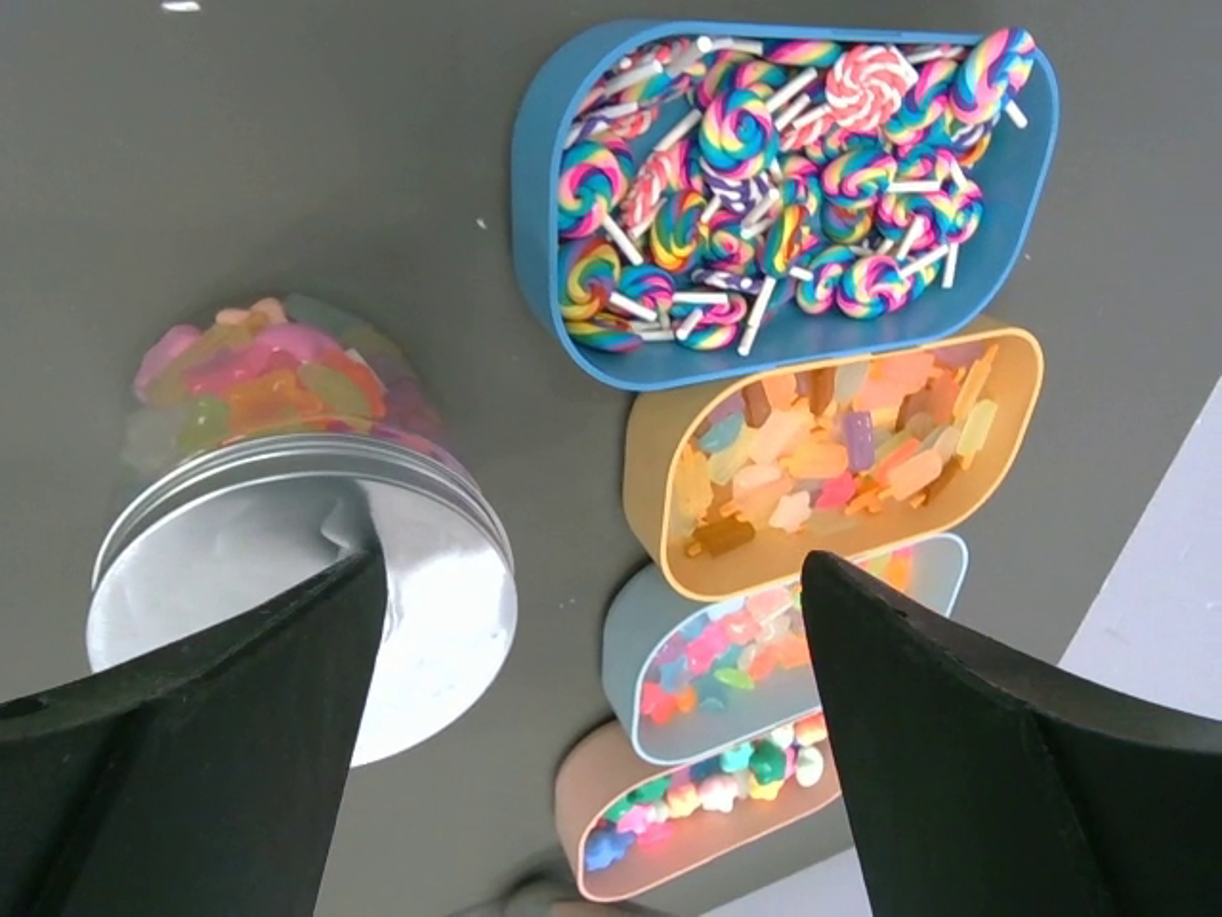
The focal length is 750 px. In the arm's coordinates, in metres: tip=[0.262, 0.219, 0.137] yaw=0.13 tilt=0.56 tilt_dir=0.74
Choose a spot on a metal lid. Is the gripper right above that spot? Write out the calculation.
Metal lid: pixel (260, 514)
Where the gripper would land: (421, 343)
Offset right in the image ~ -0.055 m
Offset up in the image ~ 0.015 m, ignoring height (the point only appears below the landing spot because of the viewpoint)
Image right, in the arm's axes = (cos(yaw), sin(yaw)) = (cos(0.13), sin(0.13)) = (0.992, 0.130)
Image up, in the arm's axes = (-sin(yaw), cos(yaw)) = (-0.130, 0.992)
Move = offset right * image right + offset up * image up = -0.055 * (0.992, 0.130) + 0.015 * (-0.130, 0.992) = (-0.057, 0.008) m
Target = tip + move = (0.262, 0.219) + (-0.057, 0.008) = (0.205, 0.227) m
Length of the move = sqrt((-0.057)**2 + 0.008**2) = 0.058 m
Lined up (within 0.02 m)? 0.058 >= 0.02, so no
